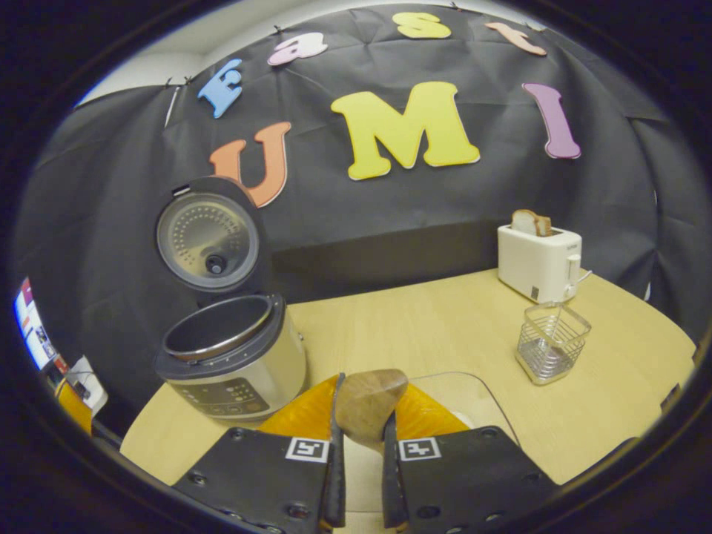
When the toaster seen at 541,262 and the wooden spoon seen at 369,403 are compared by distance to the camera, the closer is the wooden spoon.
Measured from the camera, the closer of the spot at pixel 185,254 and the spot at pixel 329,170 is the spot at pixel 185,254.
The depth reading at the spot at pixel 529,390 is nine inches.
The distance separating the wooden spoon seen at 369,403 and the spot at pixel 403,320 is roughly seventeen inches.
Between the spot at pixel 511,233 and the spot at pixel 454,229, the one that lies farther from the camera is the spot at pixel 454,229.
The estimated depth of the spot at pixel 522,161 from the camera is nineteen inches.
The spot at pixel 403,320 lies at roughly twenty inches from the camera.
